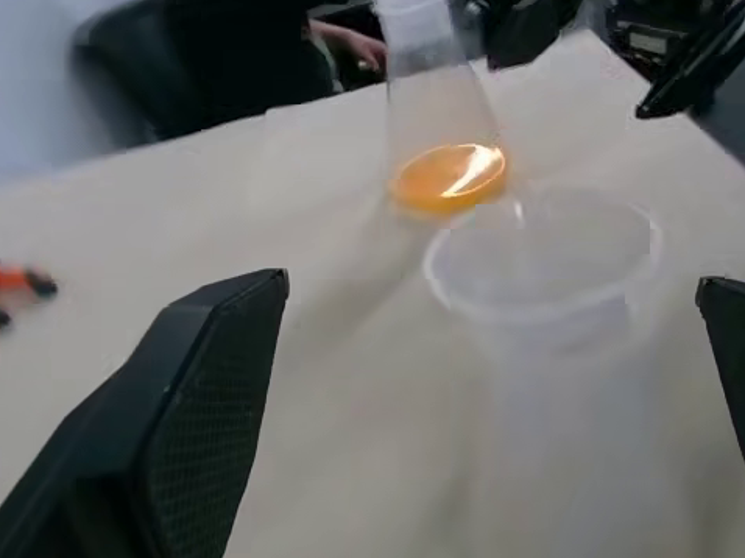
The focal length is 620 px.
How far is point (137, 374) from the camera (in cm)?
6.5
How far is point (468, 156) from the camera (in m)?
0.472
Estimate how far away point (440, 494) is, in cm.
27.9
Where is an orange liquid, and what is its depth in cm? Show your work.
Location: (446, 173)
Edges: (395, 179), (504, 179)
Apparent span = 504 − 395 = 109 px
Actual span ≈ 8.8 cm
Depth = focal length × actual span / apparent span = 620 × 8.8 / 109 = 50.1 cm
